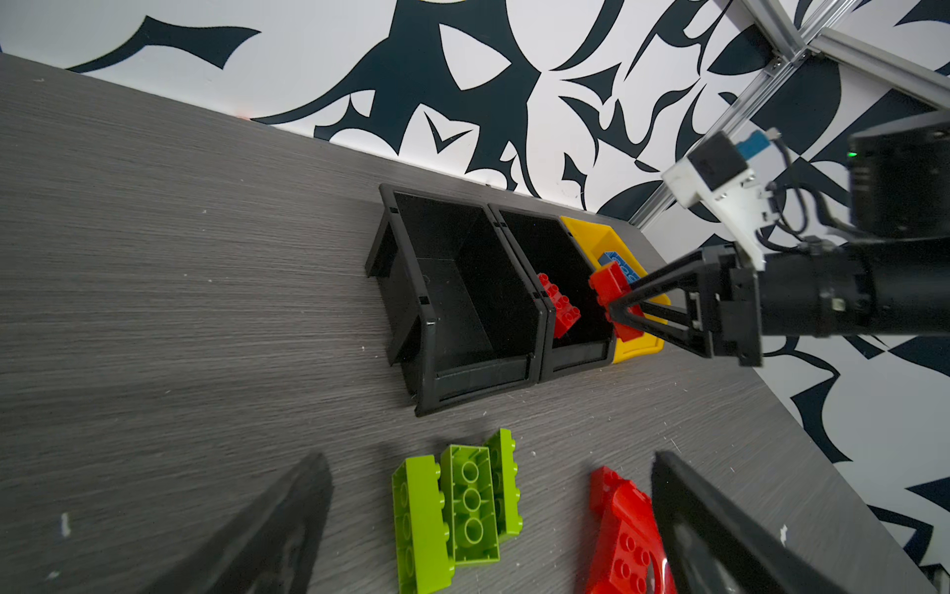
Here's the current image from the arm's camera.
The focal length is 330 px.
Prompt: Could you work out how the lime green lego located at x=466, y=512 must move to reach the yellow bin located at x=595, y=236, in terms of the camera's left/right, up/down and forward/back? (Unit: centimetres)
Response: right by 17.6, up by 20.5 and forward by 28.0

Prompt: Looking at the lime green plastic brick located at x=423, y=560, would the yellow bin located at x=595, y=236 have to come closer to the camera or go farther from it to end up there?
Response: closer

Prompt: which way from the jaws is the outer black bin located at x=466, y=312 in the image, right or left?
Response: left

Prompt: Keeping the yellow bin located at x=595, y=236 where it is, which way must the lime green plastic brick located at x=423, y=560 be moved to reach it, right or left?
Response: right

Prompt: To reach the yellow bin located at x=595, y=236, which vertical direction in the picture must the lime green plastic brick located at x=423, y=560 travel?
Response: up

